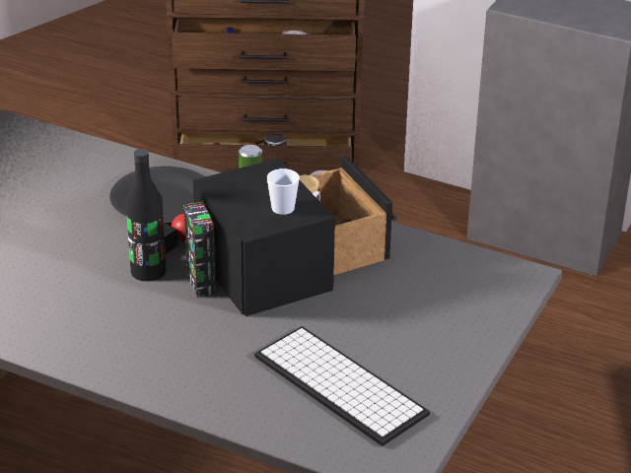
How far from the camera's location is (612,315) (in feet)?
14.85

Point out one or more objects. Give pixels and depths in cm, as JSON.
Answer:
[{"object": "cup", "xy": [283, 190], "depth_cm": 308.4}, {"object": "keyboard", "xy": [342, 385], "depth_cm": 294.4}]

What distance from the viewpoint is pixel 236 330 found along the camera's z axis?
3.11m

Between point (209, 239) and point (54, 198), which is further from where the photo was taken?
point (54, 198)

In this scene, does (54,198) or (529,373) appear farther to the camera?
(529,373)

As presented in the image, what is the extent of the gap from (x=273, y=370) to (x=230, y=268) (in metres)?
0.26

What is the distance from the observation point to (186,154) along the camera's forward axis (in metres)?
5.05

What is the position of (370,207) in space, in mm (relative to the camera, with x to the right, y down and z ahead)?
(118, -63, 3269)

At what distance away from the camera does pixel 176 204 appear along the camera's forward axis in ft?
11.43

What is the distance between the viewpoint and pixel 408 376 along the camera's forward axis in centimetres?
299.5

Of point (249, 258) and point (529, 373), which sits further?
point (529, 373)

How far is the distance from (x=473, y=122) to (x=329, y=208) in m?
1.64

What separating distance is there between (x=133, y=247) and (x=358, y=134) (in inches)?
78.41

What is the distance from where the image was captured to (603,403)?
165.29 inches

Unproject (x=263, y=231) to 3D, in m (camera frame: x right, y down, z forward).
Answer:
(-0.105, -0.011, 3.077)

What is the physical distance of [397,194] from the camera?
505.8 cm

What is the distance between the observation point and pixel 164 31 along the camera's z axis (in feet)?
19.74

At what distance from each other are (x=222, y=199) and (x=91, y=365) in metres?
0.45
